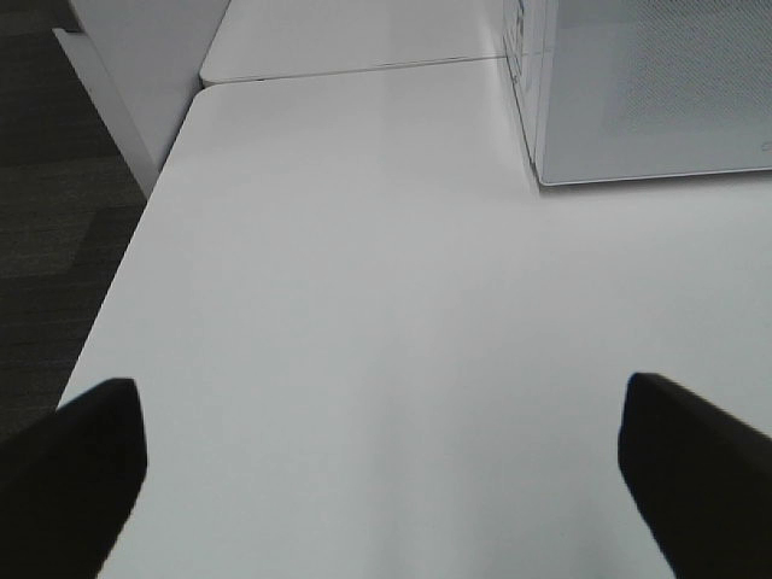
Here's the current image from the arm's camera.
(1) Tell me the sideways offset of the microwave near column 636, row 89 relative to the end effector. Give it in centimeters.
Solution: 18.9 centimeters to the right or so.
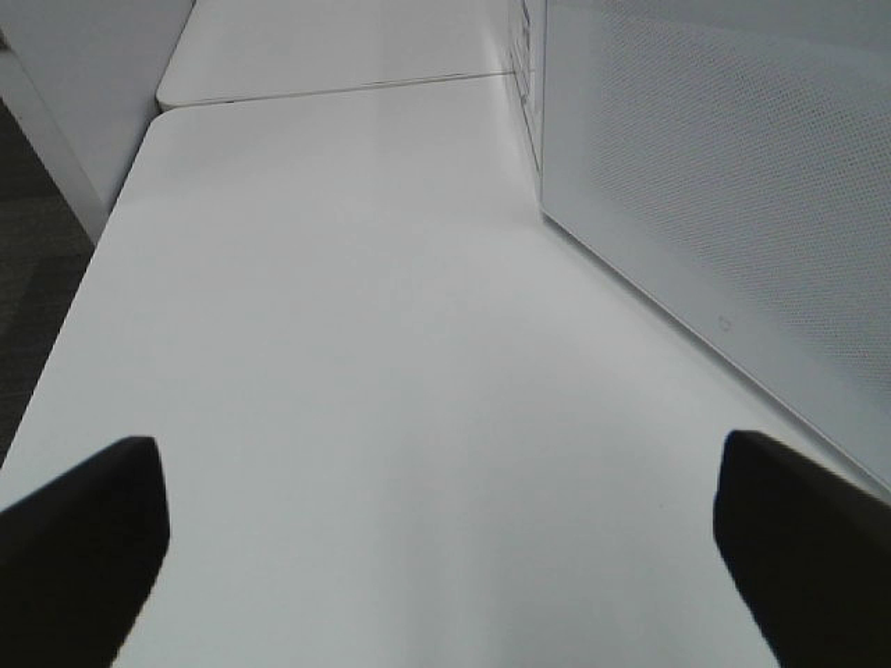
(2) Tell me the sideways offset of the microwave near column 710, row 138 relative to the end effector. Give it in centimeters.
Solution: 14.0 centimeters to the right or so.
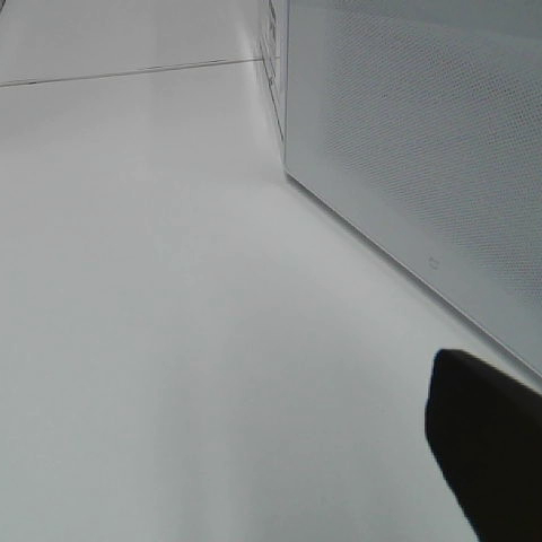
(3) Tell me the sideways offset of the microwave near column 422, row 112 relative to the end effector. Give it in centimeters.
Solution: 14.0 centimeters to the right or so.
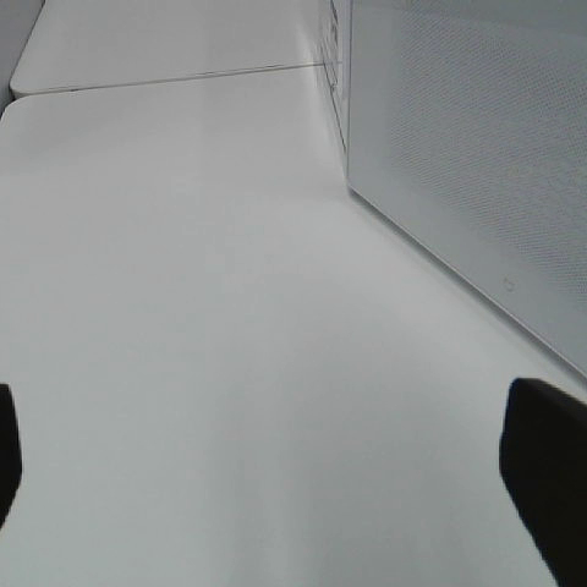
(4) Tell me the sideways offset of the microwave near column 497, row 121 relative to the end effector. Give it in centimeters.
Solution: 14.0 centimeters to the right or so.
